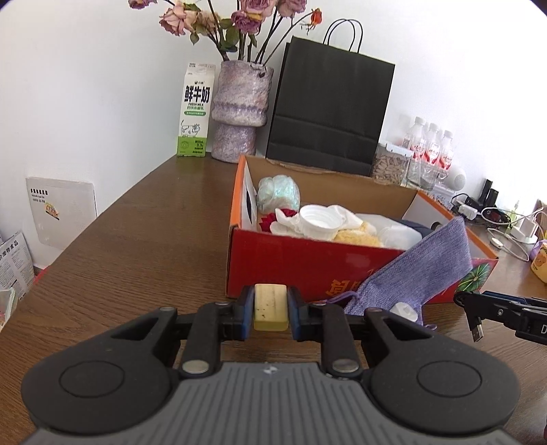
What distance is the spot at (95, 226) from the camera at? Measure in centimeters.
27 cm
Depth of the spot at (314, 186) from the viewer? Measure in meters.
0.40 m
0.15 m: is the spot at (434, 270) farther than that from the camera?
yep
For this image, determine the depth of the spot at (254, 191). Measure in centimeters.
40 cm
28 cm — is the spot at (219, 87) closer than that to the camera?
nope
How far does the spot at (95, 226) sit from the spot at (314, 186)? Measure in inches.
13 in
